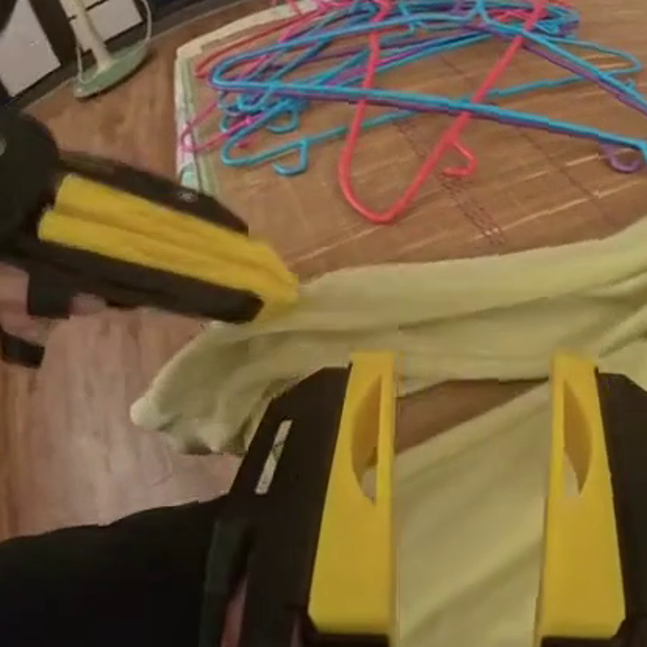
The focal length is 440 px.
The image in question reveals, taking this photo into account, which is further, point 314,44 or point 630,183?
point 314,44

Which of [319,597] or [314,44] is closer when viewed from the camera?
[319,597]

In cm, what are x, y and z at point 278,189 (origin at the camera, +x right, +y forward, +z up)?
(-4.5, 41.3, 12.4)

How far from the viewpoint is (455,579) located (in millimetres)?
177

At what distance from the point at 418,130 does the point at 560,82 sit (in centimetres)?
18.7

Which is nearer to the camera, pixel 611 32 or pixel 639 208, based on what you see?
pixel 639 208

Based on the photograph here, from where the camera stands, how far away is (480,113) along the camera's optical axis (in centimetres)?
37.3

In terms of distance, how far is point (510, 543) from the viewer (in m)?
0.177

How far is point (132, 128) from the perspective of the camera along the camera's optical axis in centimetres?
189.8

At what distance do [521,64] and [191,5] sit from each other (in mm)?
2990

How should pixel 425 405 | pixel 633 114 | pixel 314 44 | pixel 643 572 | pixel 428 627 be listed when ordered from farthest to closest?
1. pixel 314 44
2. pixel 633 114
3. pixel 425 405
4. pixel 428 627
5. pixel 643 572

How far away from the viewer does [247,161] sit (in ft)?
1.457

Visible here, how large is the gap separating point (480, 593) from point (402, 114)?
428 mm

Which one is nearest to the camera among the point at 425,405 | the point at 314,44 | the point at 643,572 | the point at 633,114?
the point at 643,572

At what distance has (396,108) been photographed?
43.6 centimetres

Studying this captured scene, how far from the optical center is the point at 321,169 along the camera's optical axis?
41.3 centimetres

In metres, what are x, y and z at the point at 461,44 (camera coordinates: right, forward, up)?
(0.148, 0.471, 0.350)

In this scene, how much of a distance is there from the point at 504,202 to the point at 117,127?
7.052 ft

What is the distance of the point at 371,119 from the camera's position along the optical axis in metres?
0.436

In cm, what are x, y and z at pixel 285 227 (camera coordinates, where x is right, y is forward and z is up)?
(-3.5, 38.4, 8.2)

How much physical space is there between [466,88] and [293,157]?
199mm

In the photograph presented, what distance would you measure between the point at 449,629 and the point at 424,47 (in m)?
0.571

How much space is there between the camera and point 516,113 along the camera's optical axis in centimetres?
35.7
